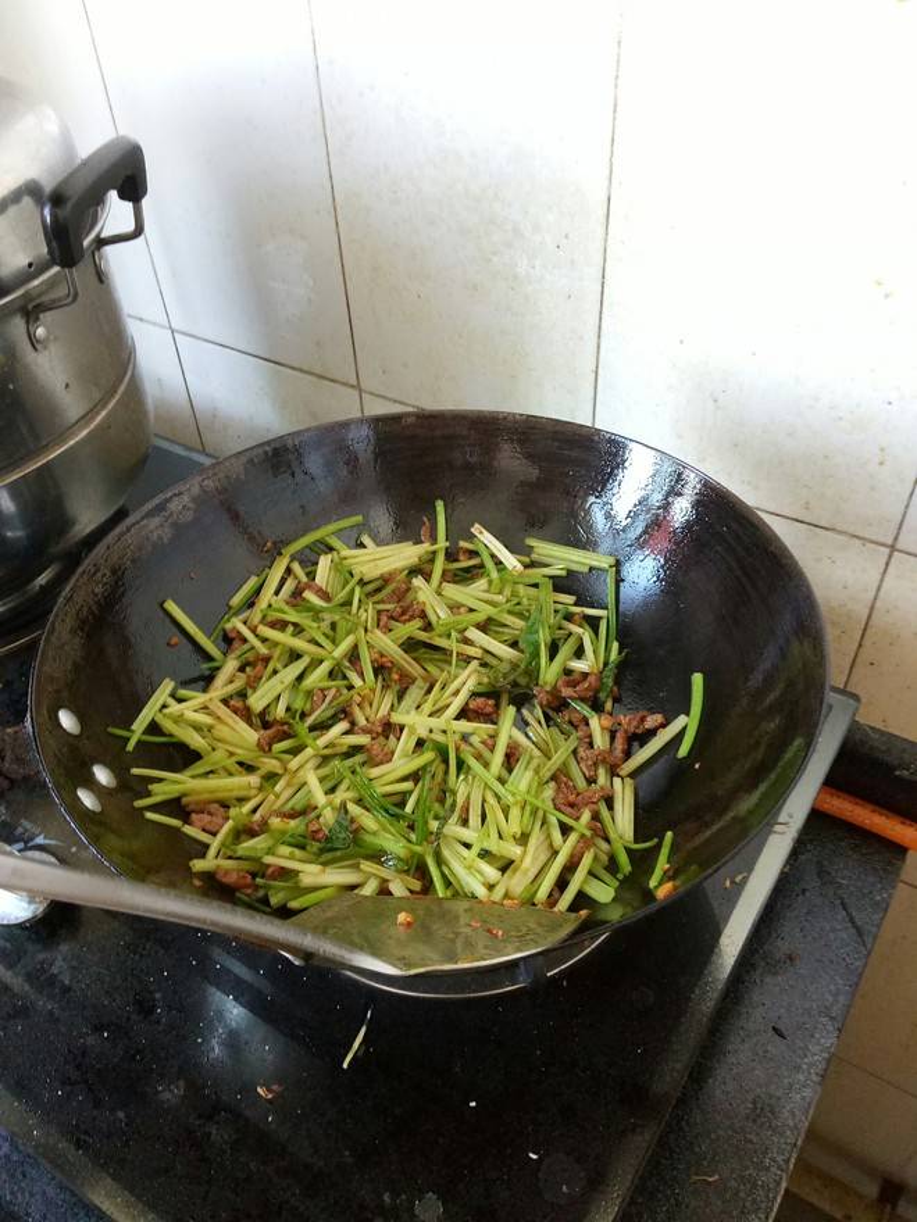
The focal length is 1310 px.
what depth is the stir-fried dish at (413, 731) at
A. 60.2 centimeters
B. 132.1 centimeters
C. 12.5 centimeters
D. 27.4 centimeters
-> A. 60.2 centimeters
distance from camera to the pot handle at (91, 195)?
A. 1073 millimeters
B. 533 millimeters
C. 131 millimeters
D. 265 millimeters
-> B. 533 millimeters
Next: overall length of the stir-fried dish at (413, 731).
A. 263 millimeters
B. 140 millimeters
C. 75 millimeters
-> A. 263 millimeters
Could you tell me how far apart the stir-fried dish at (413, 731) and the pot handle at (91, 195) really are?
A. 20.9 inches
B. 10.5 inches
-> B. 10.5 inches
